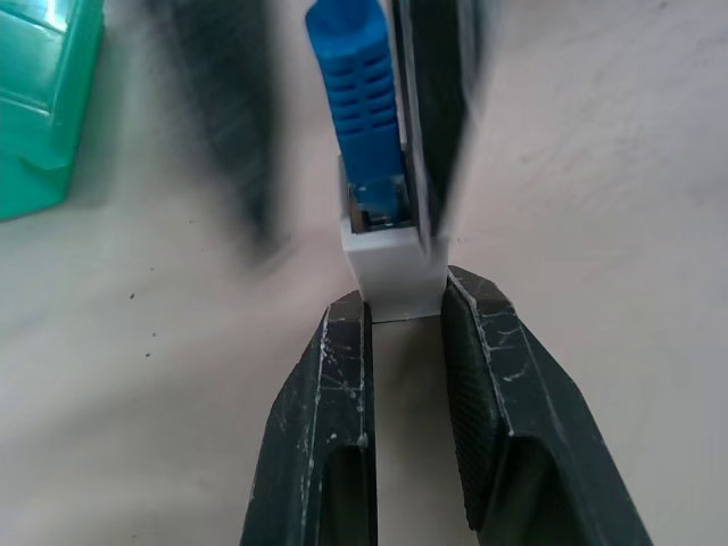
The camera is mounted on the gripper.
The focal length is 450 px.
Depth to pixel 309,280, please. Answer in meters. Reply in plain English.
It's 0.10 m away.
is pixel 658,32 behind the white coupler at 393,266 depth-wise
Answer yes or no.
Yes
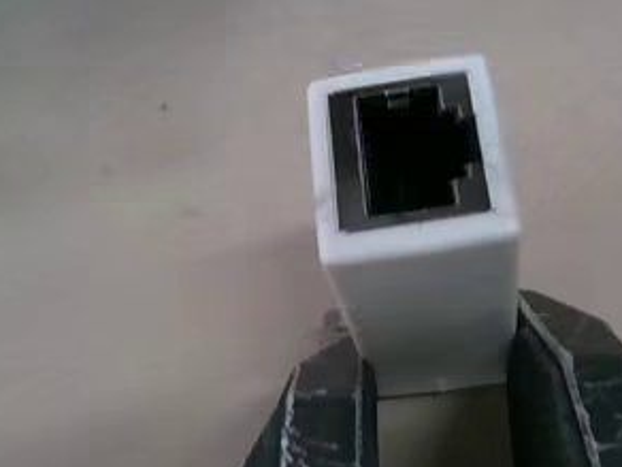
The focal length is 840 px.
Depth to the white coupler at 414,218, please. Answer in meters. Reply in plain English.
It's 0.08 m away.
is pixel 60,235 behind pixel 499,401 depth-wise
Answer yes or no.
Yes
